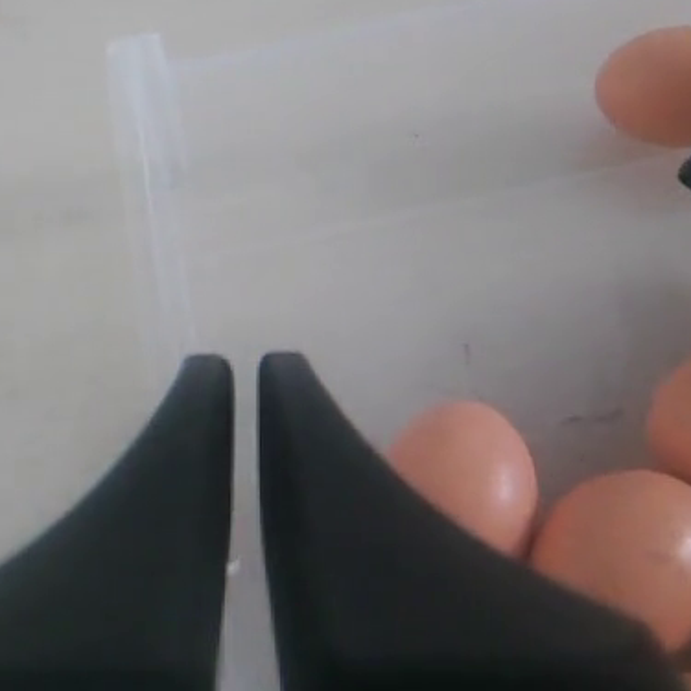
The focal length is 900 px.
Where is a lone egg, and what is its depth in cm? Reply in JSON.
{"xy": [684, 85], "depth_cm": 31.4}
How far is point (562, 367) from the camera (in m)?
0.298
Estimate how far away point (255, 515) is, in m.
0.286
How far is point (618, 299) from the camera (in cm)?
31.0
